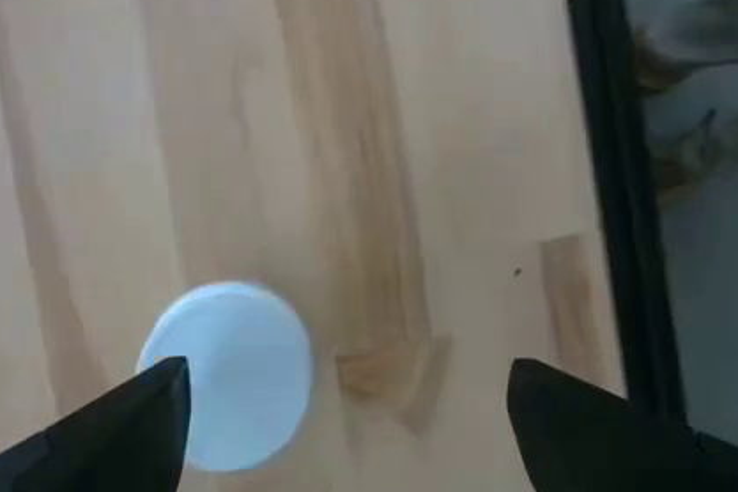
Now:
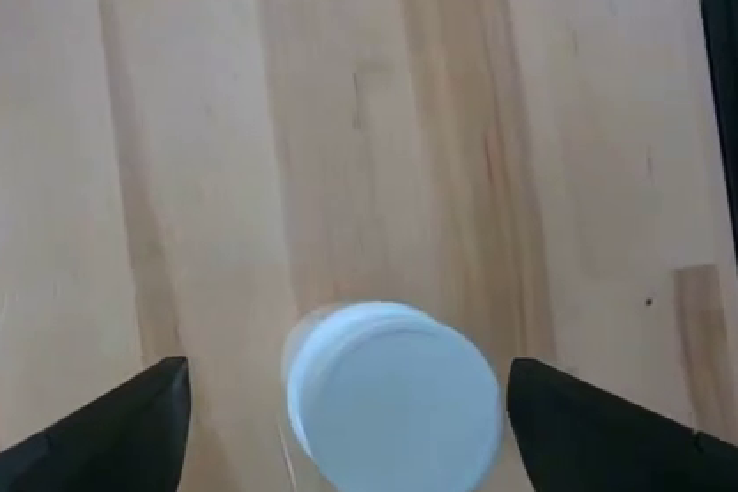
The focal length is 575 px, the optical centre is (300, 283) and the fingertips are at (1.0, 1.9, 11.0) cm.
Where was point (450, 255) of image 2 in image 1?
[328, 235]
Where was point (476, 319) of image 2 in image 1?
[353, 293]
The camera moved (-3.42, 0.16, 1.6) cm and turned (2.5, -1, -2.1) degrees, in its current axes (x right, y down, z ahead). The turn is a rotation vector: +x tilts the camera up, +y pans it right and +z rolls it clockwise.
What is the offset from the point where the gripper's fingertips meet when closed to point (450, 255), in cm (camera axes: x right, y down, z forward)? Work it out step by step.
Same point in image 1: (328, 235)
Lens distortion: small
Corrected for the turn = (328, 235) rotated by (-2.5, 1, 2.1) degrees = (339, 261)
Shift in x = 339 - 450 = -111 px
Pixels from centre = 339 - 300 = 39 px
Depth = (focal length × move right - pixels from centre × move ahead) / shift = (575 × (-3.42) - 39 × 1.6) / (-111) = (-1966.5 - 62.4) / (-111) = -2028.9 / (-111) = 18.3 cm
Right of the camera = (x - centre x) × depth / focal length = (450 - 300) × 18.3 / 575 = 4.8 cm
Down from the camera = (y - centre y) × depth / focal length = (255 - 283) × 18.3 / 575 = -0.9 cm
Offset = (right, down, depth) - fingertips = (4.8, -0.9, 18.3) - (1.0, 1.9, 11.0) = (3.8, -2.8, 7.3) cm
Between the fingers? no
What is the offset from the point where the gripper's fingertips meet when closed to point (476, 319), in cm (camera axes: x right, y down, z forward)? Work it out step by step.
Same point in image 1: (353, 293)
Lens distortion: small
Corrected for the turn = (353, 293) rotated by (-2.5, 1, 2.1) degrees = (362, 320)
Shift in x = 362 - 476 = -114 px
Pixels from centre = 362 - 300 = 62 px
Depth = (focal length × move right - pixels from centre × move ahead) / shift = (575 × (-3.42) - 62 × 1.6) / (-114) = (-1966.5 - 99.2) / (-114) = -2065.7 / (-114) = 18.1 cm
Right of the camera = (x - centre x) × depth / focal length = (476 - 300) × 18.1 / 575 = 5.5 cm
Down from the camera = (y - centre y) × depth / focal length = (319 - 283) × 18.1 / 575 = 1.1 cm
Offset = (right, down, depth) - fingertips = (5.5, 1.1, 18.1) - (1.0, 1.9, 11.0) = (4.5, -0.8, 7.1) cm
Between the fingers? no
